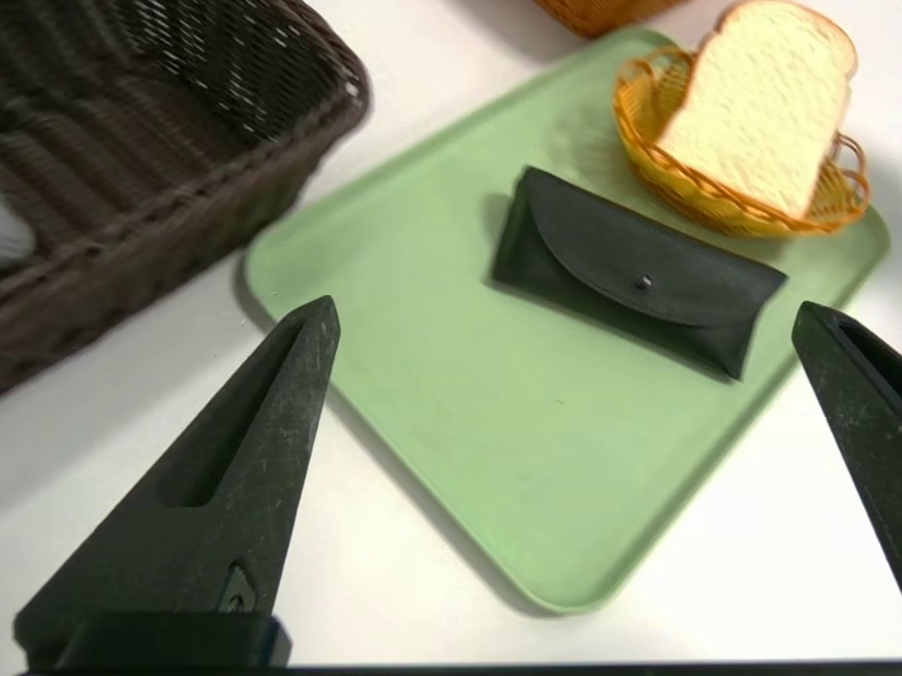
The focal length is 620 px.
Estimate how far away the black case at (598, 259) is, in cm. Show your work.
Real size ≈ 15.8 cm
Endpoints: (508, 221), (753, 324)
Size in pixels = √((753 - 508)² + (324 - 221)²) = 266 px
Distance from the camera = focal length × real size / size in pixels = 620 × 15.8 / 266 = 36.8 cm
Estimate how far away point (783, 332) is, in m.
0.400
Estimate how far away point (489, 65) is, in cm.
45.5
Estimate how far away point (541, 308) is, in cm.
37.2
